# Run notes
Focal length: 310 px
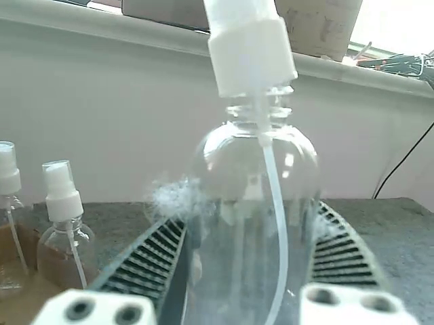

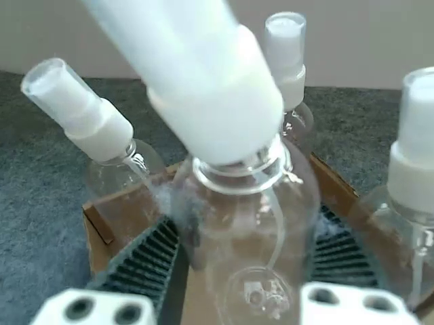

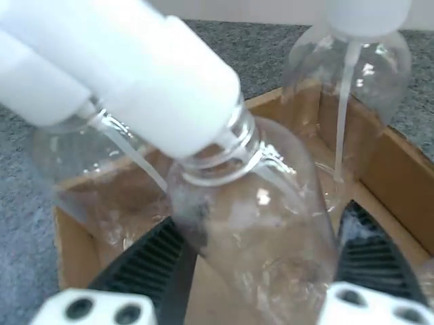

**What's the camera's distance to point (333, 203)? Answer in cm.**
Around 16.4 centimetres.

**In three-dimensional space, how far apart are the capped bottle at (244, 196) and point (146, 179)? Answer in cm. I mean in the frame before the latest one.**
Around 8.0 centimetres.

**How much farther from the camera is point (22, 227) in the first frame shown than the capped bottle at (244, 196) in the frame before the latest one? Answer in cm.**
22.4 centimetres.

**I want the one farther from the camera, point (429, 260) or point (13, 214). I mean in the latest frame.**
Point (13, 214).

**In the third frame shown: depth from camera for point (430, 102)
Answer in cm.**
Around 20.3 centimetres.

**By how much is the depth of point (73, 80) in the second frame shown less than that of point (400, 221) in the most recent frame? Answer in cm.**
4.2 centimetres.

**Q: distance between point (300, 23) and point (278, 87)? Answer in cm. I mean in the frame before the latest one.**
Around 2.8 centimetres.

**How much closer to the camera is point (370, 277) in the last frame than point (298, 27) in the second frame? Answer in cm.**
5.6 centimetres.

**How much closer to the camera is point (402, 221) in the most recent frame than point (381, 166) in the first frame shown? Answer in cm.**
49.7 centimetres.

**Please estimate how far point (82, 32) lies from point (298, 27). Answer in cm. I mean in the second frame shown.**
Around 30.4 centimetres.

